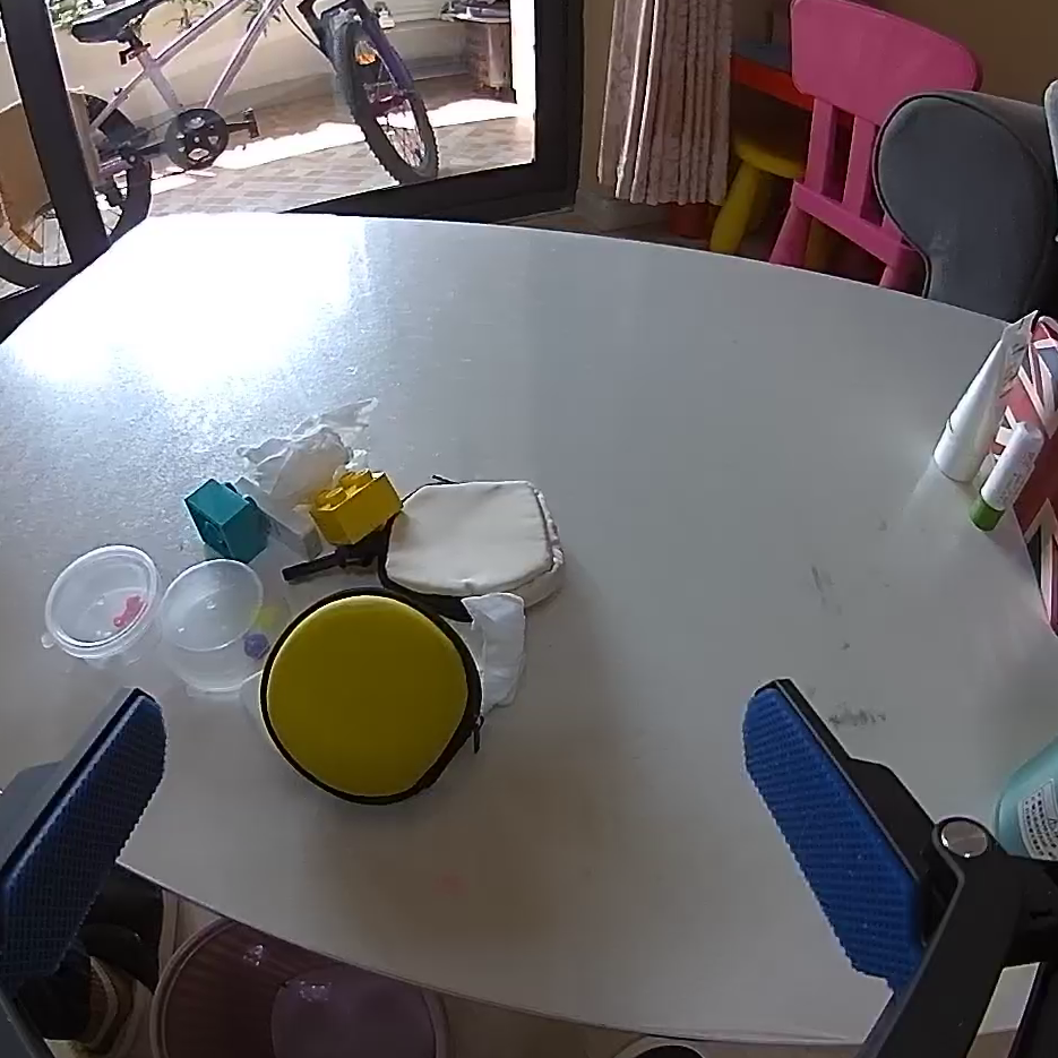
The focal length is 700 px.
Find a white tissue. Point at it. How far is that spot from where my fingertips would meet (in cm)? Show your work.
Where the fingertips would meet: at (456, 690), depth ≈ 12.9 cm
White tissue: at (497, 614), depth ≈ 26.3 cm
Forward = object depth - fingertip depth = 26.3 - 12.9 = 13.4 cm
Right of the fingertips ≈ 1.7 cm
Down from the fingertips ≈ 0.8 cm
Straight-line distance = sqrt(forward^2 + right^2 + down^2) = sqrt(13.4^2 + 1.7^2 + 0.8^2) = 13.5 cm
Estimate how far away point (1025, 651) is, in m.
0.257
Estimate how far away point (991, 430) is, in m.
0.307
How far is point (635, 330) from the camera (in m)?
0.448
